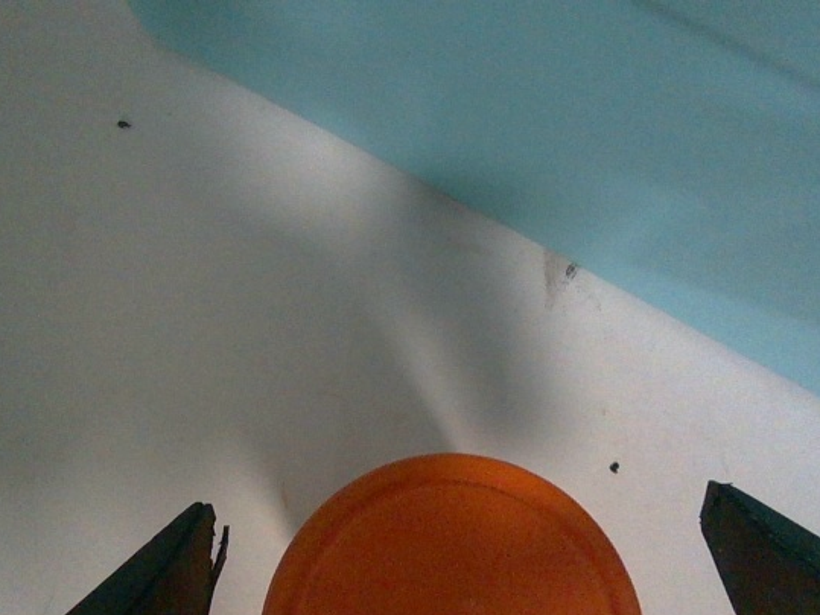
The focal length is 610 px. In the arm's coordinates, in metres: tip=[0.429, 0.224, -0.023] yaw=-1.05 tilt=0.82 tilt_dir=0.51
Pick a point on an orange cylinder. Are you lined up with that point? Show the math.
Orange cylinder: at (454, 603)
Where the gripper would land, going straight down: (433, 508)
Error right in the picture ≈ 0.000 m
Error up in the picture ≈ -0.014 m
Picture right, in the arm's axes = (cos(yaw), sin(yaw)) = (cos(-1.05), sin(-1.05)) = (0.498, -0.867)
Picture up, in the arm's axes = (-sin(yaw), cos(yaw)) = (0.867, 0.498)
Move = error right × picture right + error up × picture up = 0.000 × (0.498, -0.867) + (-0.014) × (0.867, 0.498) = (-0.012, -0.007) m
Target = tip + move = (0.429, 0.224) + (-0.012, -0.007) = (0.417, 0.217) m
Length of the move = √((-0.012)² + (-0.007)²) = 0.014 m
Lined up (within 0.02 m)? 0.014 < 0.02, so yes
